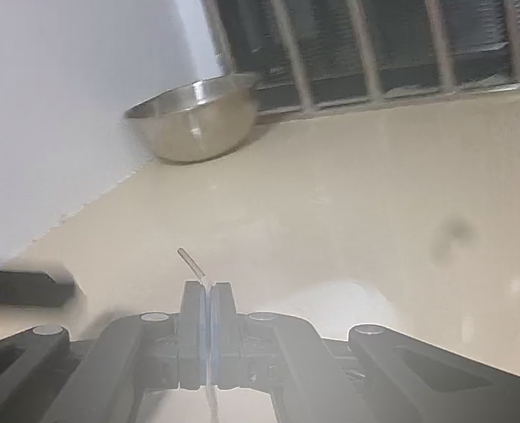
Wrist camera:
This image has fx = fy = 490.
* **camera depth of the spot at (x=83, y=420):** 6.0 centimetres.
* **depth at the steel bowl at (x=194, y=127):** 75.3 centimetres.
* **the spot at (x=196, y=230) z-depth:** 54.7 centimetres.
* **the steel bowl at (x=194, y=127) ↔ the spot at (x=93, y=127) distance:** 16.7 centimetres.
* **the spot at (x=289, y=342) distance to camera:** 8.9 centimetres.
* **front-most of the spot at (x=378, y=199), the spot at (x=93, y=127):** The spot at (x=378, y=199).
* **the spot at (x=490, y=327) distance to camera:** 28.8 centimetres.
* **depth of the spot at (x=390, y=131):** 68.3 centimetres.
